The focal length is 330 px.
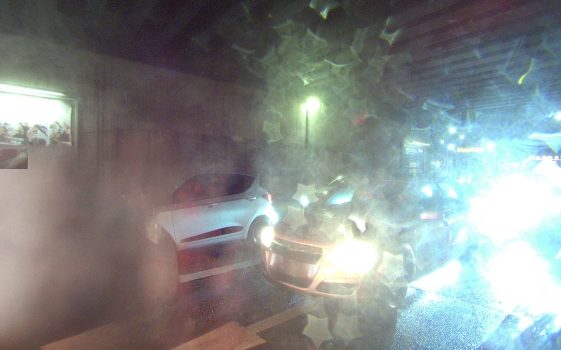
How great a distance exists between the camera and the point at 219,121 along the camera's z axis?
42.8 feet

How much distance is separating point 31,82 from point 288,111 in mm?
10021

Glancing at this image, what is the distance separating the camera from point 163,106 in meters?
11.3

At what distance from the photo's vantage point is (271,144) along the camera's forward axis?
14987 mm

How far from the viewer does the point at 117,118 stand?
33.8 ft

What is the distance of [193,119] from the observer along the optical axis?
1220 cm

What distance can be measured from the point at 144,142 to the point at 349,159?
12.1 m

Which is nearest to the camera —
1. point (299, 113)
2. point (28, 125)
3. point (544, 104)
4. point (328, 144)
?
point (28, 125)

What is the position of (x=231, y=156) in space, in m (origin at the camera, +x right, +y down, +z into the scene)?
(-2.03, -0.72, 13.44)

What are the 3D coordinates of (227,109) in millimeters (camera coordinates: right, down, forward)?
(-2160, -2569, 13286)

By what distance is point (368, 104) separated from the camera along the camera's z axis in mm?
20868

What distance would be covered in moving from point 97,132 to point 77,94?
46.1 inches

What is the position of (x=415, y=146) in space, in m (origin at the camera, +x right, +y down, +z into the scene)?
(10.17, -2.08, 25.26)

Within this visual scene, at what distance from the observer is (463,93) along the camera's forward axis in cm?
1714

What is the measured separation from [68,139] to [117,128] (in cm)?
143

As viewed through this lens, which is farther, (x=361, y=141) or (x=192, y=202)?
(x=361, y=141)

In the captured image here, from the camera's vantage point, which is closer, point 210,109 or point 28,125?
point 28,125

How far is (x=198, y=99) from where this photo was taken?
485 inches

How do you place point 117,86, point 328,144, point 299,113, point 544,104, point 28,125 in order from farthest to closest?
1. point 544,104
2. point 328,144
3. point 299,113
4. point 117,86
5. point 28,125

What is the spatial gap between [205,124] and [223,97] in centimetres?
140

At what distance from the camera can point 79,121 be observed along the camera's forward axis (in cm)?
955

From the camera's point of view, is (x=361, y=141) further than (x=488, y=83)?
Yes

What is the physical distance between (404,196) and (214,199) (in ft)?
10.1
